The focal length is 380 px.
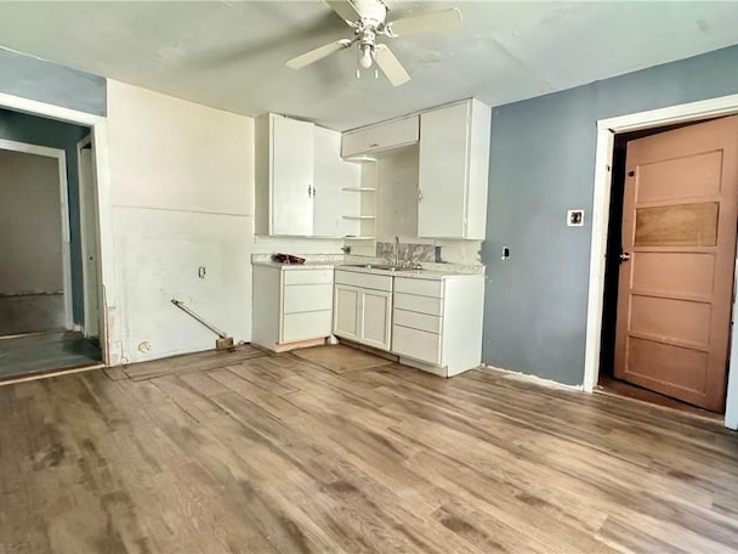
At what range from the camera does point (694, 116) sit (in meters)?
2.59

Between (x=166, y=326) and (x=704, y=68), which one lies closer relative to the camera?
(x=704, y=68)

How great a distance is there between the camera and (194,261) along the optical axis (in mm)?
3844

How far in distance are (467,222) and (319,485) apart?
98.8 inches

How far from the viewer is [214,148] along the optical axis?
3.89 meters

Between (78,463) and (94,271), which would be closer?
(78,463)

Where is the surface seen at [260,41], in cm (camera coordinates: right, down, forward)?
(-73, -157, 253)

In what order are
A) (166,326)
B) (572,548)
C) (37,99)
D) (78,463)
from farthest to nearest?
(166,326) > (37,99) > (78,463) > (572,548)

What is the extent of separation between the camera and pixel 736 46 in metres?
2.41

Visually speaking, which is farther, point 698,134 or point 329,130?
point 329,130

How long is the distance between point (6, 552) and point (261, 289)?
2952 mm

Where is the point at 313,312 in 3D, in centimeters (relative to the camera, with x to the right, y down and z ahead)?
(-61, 40, 419)

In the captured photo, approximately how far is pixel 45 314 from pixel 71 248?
1.62m

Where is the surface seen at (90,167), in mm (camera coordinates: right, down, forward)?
(-3011, -1188, 4056)

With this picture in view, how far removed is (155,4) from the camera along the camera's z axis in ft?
7.05

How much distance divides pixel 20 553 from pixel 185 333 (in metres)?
2.60

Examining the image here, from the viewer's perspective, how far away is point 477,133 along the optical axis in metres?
3.44

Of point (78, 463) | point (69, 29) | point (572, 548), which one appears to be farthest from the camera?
point (69, 29)

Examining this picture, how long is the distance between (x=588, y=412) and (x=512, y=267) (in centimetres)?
132

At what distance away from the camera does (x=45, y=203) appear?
22.8 ft

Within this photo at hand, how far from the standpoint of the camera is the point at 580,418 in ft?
8.51

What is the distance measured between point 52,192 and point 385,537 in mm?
8142

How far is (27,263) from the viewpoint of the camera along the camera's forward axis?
7084mm
